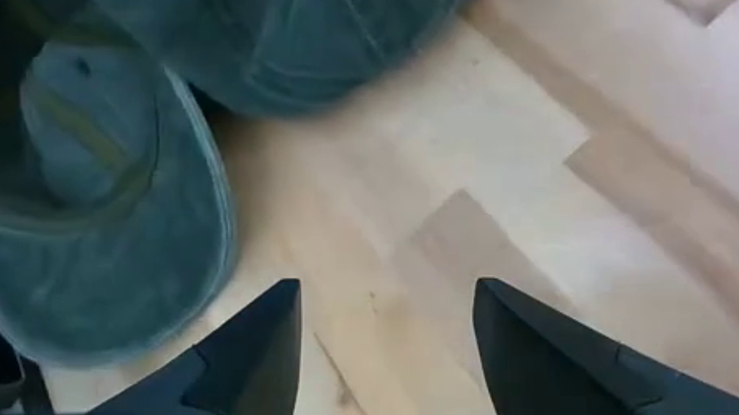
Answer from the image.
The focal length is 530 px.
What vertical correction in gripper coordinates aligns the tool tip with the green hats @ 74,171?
2.8 centimetres down.

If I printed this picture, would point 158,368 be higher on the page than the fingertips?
No.

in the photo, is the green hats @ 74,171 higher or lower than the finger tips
Higher.

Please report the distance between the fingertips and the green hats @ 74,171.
Approximately 27.3 centimetres.

